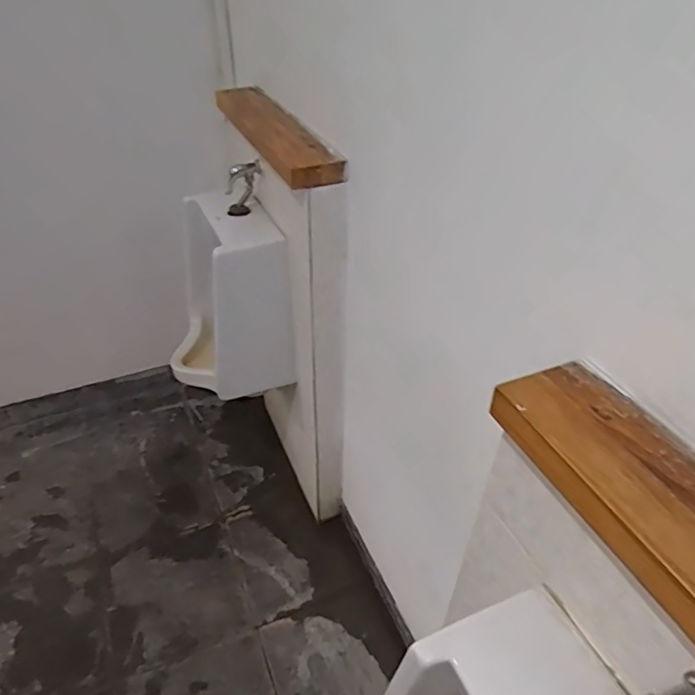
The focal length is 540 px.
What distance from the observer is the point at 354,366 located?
142.2cm

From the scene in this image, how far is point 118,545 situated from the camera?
1.762 meters

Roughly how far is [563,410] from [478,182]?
852 mm

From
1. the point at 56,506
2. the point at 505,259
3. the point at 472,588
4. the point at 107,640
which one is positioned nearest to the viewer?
the point at 472,588

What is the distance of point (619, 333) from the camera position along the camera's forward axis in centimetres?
135.9

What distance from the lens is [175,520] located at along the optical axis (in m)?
1.805

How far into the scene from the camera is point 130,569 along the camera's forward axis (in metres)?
1.660

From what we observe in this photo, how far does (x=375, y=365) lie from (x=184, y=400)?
1159 millimetres

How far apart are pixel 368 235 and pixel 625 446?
81.6 cm

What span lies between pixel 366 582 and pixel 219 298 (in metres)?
0.944

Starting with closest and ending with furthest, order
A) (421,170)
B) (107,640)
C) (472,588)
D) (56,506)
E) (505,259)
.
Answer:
1. (472,588)
2. (421,170)
3. (505,259)
4. (107,640)
5. (56,506)

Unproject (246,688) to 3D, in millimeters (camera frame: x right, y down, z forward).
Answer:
(-272, 918, 1392)

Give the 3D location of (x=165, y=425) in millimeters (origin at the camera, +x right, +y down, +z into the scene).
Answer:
(-738, 319, 2163)

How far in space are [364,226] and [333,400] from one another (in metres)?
0.510

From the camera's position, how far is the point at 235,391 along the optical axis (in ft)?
4.842

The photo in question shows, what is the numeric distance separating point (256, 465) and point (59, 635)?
79.4 centimetres

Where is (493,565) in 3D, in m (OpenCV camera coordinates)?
(0.203, 0.302, 0.742)

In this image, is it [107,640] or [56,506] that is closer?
[107,640]

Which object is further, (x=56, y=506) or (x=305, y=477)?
(x=56, y=506)

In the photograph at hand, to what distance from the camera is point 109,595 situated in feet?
5.228

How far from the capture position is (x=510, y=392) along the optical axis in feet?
1.853

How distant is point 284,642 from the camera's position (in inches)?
58.51

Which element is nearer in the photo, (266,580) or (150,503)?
(266,580)
